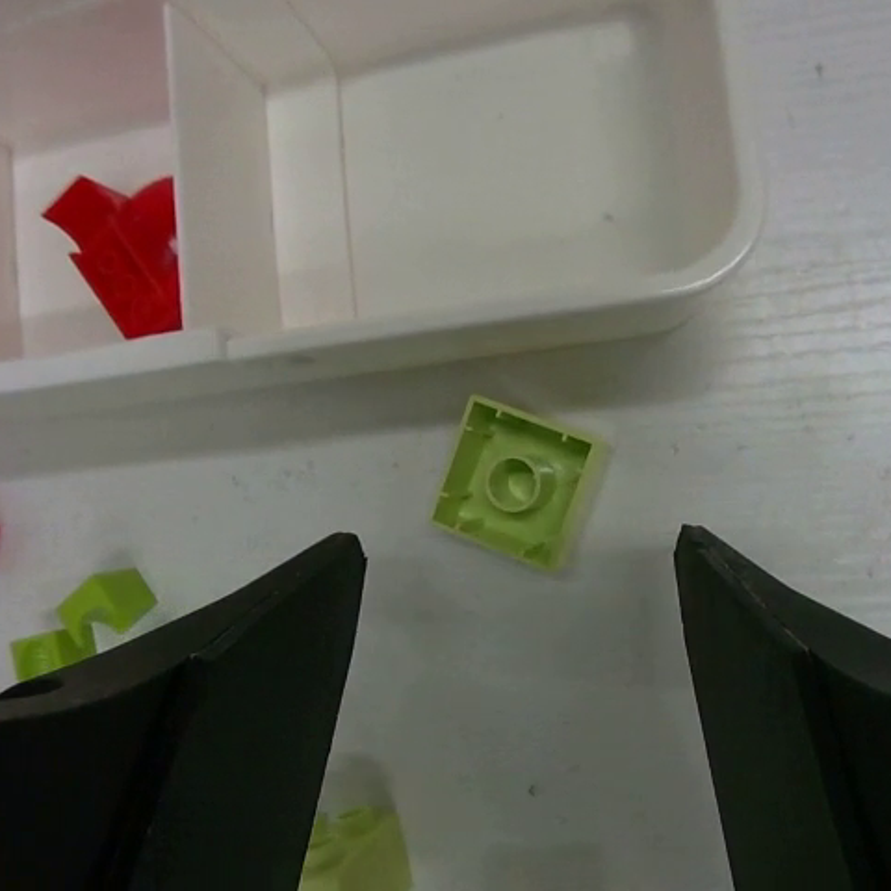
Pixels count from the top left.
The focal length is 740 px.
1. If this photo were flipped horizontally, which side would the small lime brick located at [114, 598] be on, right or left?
right
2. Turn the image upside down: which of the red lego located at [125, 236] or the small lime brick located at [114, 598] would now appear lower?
the red lego
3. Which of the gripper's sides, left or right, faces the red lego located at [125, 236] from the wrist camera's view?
left
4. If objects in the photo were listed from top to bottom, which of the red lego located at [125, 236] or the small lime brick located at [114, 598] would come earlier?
the red lego
